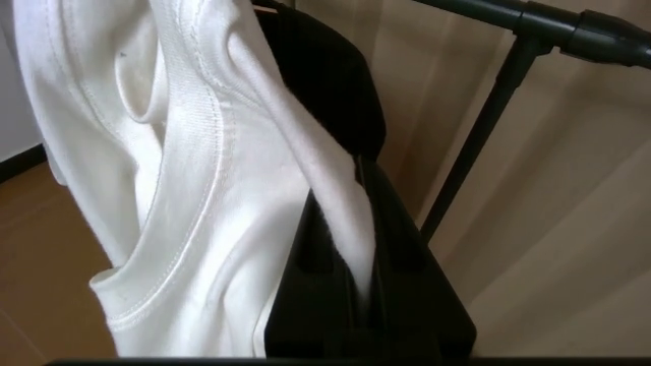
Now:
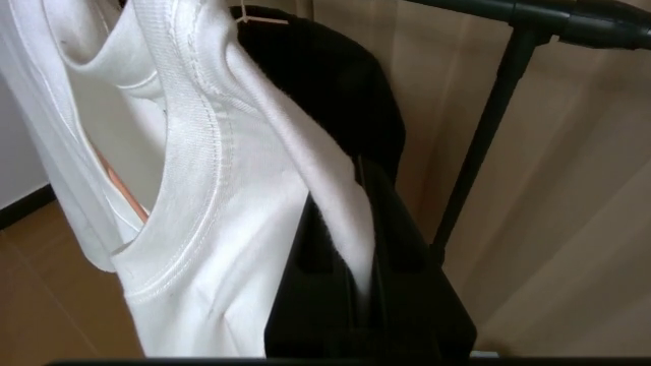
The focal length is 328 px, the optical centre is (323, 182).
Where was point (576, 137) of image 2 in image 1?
[547, 141]
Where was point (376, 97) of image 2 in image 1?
[358, 92]
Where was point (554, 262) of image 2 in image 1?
[519, 257]
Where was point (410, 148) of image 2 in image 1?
[387, 145]
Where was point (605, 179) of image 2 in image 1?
[571, 181]
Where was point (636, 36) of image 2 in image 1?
[636, 53]
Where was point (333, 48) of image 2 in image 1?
[317, 40]
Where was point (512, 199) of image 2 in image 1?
[483, 197]
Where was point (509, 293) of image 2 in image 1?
[474, 285]
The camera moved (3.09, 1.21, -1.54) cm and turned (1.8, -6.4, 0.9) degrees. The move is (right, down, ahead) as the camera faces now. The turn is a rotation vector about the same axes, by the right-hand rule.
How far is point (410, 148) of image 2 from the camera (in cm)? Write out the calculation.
Same point in image 1: (387, 145)
Lens distortion: small
With the camera's turn undone = (387, 145) rotated by (-1.8, 6.4, -0.9) degrees = (425, 153)
Disparity in x = 425 - 410 = 15 px
Pixels from centre = 425 - 323 = 102 px
Depth = (focal length · move right - pixels from centre · move ahead) / disparity = (328 · 3.09 - 102 · (-1.54)) / 15 = (1013.52 - (-157.08)) / 15 = 1170.6 / 15 = 78.0 cm
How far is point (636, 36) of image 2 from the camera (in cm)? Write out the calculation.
Same point in image 1: (636, 53)
Lens distortion: too large to triangulate
Depth by eye ≈ 22.3 cm
